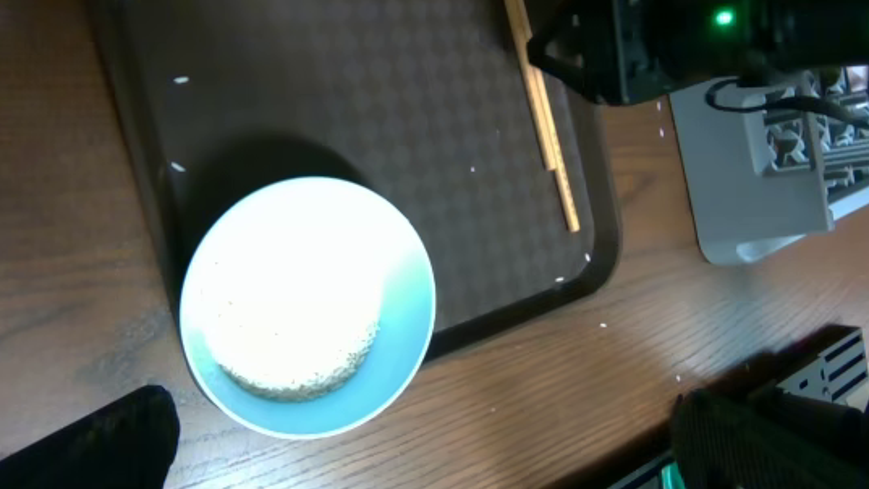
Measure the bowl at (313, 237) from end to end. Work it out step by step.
Actual size ≈ 11.8 cm
Endpoints: (307, 178), (307, 437)
Apparent size = 437 - 178 = 259 px
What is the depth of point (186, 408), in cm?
25.7
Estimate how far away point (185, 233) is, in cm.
25.8
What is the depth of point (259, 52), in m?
0.279
